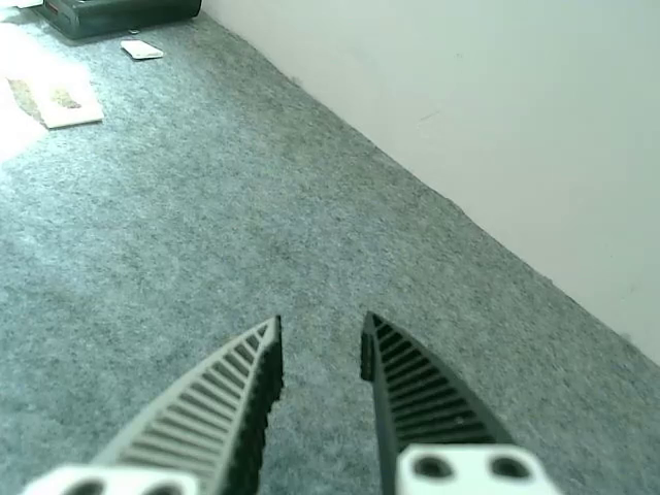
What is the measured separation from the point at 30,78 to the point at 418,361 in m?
0.331

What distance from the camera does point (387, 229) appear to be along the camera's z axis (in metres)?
0.369

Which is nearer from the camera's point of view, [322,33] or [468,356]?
[468,356]

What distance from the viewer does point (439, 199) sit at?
0.430 meters

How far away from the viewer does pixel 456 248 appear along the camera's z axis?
392 millimetres

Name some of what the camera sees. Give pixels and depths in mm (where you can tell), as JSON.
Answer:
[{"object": "dark box", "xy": [124, 11]}, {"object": "small card", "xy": [141, 48], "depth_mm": 386}, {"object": "pale sheet", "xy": [58, 101], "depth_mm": 307}]

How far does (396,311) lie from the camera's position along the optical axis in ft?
1.019

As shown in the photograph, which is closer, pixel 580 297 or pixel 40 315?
pixel 40 315

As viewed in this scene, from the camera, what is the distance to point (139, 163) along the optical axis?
0.302 m

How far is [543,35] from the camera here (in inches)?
13.56

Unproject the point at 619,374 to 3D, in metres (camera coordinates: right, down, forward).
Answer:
(0.233, 0.101, 0.373)

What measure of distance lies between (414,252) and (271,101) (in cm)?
19.1

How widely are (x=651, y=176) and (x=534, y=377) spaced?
0.174m

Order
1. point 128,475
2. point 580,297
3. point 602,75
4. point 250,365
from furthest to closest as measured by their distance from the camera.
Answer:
1. point 580,297
2. point 602,75
3. point 250,365
4. point 128,475

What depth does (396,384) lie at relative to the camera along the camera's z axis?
100 millimetres

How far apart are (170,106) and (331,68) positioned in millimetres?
163

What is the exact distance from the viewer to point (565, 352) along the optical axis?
1.191 feet

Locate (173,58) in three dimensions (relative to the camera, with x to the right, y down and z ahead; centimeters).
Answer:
(-13.3, -16.3, 40.1)
